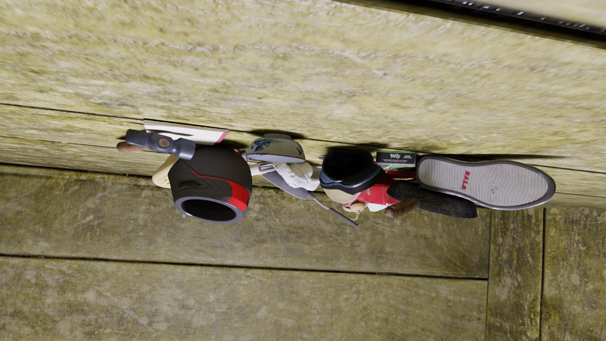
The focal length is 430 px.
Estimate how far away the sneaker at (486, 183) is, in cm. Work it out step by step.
Edges: (416, 178), (555, 188)
Physical size parallel to the image plane ≈ 29.0 cm
Apparent size = √((555 - 416)² + (188 - 178)²) = 139 px
Distance from the camera = focal length · physical size / apparent size = 430 · 29.0 / 139 = 89.7 cm
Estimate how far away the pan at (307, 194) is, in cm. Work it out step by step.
Edges: (266, 171), (355, 227)
Physical size parallel to the image plane ≈ 33.2 cm
Apparent size = √((355 - 266)² + (227 - 171)²) = 105 px
Distance from the camera = focal length · physical size / apparent size = 430 · 33.2 / 105 = 136.0 cm
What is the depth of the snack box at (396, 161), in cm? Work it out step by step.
Edges: (375, 160), (416, 160)
Physical size parallel to the image plane ≈ 9.1 cm
Apparent size = 416 - 375 = 41 px
Distance from the camera = focal length · physical size / apparent size = 430 · 9.1 / 41 = 95.4 cm
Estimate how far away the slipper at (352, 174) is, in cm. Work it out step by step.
Edges: (320, 173), (385, 173)
Physical size parallel to the image plane ≈ 14.0 cm
Apparent size = 385 - 320 = 65 px
Distance from the camera = focal length · physical size / apparent size = 430 · 14.0 / 65 = 92.6 cm
